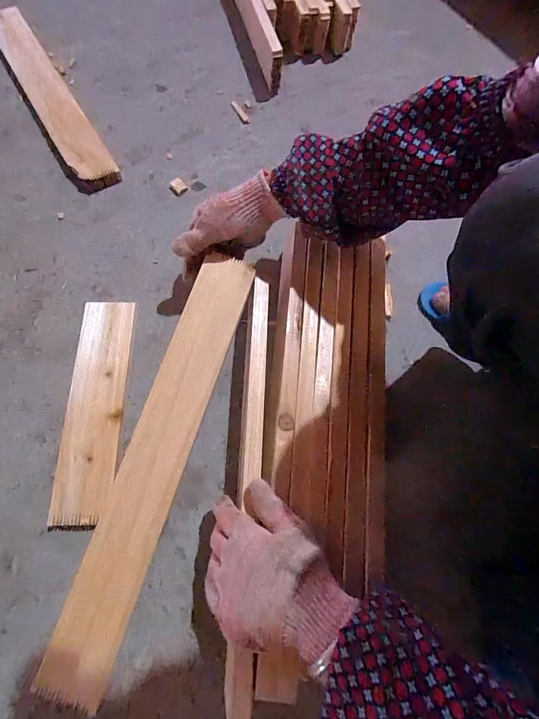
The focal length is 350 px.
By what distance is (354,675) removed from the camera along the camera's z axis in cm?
25.9

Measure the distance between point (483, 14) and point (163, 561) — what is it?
3.779 ft

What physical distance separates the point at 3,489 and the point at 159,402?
0.711 ft

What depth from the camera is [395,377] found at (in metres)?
0.484

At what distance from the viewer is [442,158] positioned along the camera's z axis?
29.7 cm

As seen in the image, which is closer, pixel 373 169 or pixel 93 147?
pixel 373 169

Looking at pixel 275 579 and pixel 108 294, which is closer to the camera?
pixel 275 579

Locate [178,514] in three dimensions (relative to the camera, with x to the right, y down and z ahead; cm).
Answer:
(-10.7, 18.0, 40.9)

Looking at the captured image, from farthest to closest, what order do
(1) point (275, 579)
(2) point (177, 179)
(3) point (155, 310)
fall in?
(2) point (177, 179), (3) point (155, 310), (1) point (275, 579)

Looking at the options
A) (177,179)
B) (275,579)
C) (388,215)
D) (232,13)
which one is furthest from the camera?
(232,13)

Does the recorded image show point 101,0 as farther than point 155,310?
Yes

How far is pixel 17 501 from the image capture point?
402mm

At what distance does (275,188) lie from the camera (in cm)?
38.0

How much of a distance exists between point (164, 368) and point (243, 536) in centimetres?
19.3

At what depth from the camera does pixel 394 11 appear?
2.366 ft

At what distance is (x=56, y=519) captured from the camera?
385 millimetres

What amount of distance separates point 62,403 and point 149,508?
17.9cm

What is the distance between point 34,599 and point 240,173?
63.5cm

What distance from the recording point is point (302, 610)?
0.299 m

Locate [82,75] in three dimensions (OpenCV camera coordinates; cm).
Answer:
(-33.3, -50.6, 58.4)

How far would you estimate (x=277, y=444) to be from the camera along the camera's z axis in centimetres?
37.7

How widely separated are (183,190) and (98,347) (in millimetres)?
289

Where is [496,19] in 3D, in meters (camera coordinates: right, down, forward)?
(0.467, -0.703, 0.711)
